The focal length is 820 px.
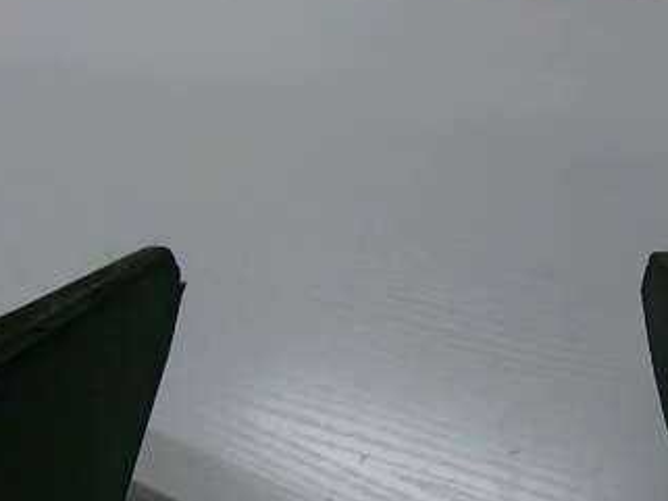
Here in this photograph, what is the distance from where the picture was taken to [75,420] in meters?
0.119

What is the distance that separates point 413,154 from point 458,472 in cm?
16.1

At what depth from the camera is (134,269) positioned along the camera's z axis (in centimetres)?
13.8

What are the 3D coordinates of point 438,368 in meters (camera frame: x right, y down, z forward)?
(0.050, 0.056, 0.392)

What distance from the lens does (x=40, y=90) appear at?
58.3 centimetres

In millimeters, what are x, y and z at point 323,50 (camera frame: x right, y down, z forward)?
(-6, -118, 478)

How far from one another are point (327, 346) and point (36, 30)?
34.8 centimetres

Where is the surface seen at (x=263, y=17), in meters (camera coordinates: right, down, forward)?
(-0.044, -0.146, 0.507)

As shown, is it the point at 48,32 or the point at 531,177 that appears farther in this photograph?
the point at 48,32

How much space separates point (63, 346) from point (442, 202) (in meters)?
0.316

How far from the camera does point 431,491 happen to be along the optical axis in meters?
0.378

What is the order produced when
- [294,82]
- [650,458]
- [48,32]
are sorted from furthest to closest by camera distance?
1. [48,32]
2. [294,82]
3. [650,458]

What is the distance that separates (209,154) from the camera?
19.49 inches

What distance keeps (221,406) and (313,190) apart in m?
0.122

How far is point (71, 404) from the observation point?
0.117 meters

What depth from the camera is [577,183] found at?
0.383 metres

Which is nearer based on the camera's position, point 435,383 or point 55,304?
point 55,304

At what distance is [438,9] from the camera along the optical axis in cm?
44.8

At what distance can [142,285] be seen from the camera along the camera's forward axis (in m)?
0.140

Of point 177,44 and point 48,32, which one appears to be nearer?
point 177,44

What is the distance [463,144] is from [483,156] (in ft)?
0.047

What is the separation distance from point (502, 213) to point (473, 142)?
4.3 cm

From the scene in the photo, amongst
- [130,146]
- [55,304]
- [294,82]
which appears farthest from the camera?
[130,146]
